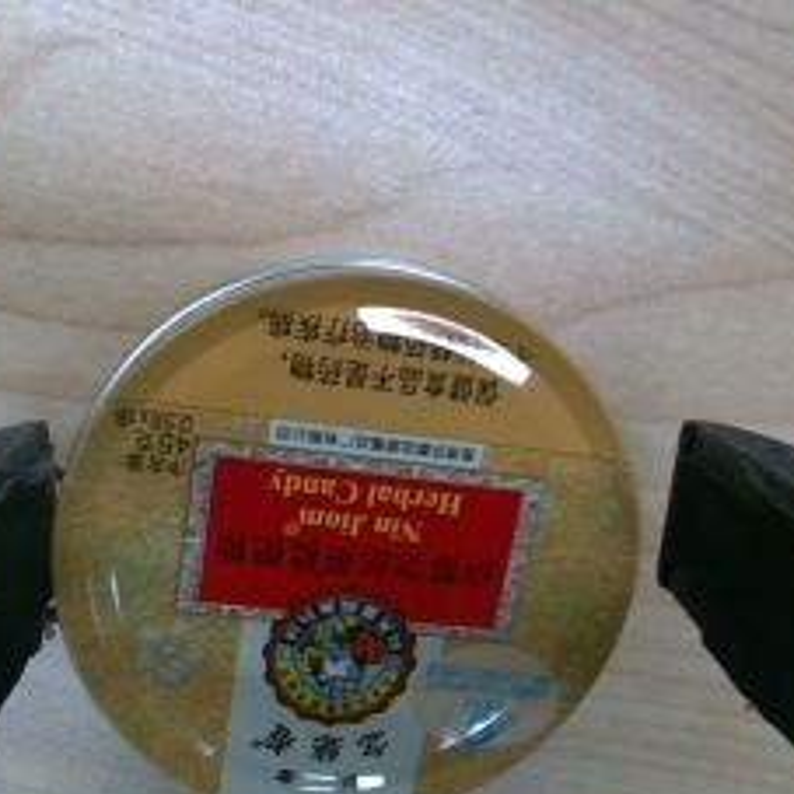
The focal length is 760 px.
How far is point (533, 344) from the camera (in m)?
0.078
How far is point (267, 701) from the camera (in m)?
0.092
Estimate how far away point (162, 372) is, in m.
0.073
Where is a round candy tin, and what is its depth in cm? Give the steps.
Pixel: (344, 536)
Edges: (177, 776), (508, 312)
Size in pixels = sqrt((508 - 177)^2 + (776 - 312)^2) = 570 px
Actual size ≈ 6.5 cm
Distance from the camera = focal length * actual size / size in pixels = 760 * 6.5 / 570 = 8.7 cm
